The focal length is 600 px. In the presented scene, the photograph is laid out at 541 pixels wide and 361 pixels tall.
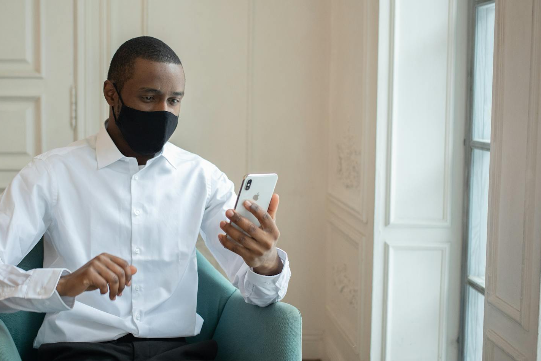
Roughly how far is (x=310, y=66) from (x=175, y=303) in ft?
5.39

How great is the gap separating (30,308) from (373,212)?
1348 millimetres

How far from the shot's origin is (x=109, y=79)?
5.42 feet

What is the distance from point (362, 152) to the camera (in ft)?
7.91

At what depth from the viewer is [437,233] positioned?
2.30 metres

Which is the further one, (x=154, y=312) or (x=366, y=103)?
(x=366, y=103)

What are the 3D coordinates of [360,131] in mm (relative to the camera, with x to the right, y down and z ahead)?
(360, -197, 2443)

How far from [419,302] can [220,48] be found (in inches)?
57.7

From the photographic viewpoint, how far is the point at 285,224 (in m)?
2.99

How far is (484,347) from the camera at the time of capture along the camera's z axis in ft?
5.40

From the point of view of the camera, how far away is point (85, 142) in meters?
1.67

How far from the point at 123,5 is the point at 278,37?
2.49 feet

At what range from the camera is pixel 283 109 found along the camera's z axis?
2937 mm

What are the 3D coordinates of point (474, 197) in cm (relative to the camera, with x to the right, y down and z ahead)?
(75, 6, 227)

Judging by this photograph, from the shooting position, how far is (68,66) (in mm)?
2836

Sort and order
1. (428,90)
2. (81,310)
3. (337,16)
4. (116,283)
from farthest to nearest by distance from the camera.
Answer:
(337,16)
(428,90)
(81,310)
(116,283)

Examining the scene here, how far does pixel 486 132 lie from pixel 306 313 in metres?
1.33

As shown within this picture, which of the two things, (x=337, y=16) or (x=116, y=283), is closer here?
(x=116, y=283)

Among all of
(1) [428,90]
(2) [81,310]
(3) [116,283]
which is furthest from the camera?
(1) [428,90]

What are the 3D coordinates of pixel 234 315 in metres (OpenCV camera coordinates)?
(-0.10, 0.37, 1.65)

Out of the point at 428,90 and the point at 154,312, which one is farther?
the point at 428,90

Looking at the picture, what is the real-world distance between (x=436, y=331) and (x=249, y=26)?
160cm

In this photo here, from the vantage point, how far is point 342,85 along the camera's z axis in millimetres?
2732
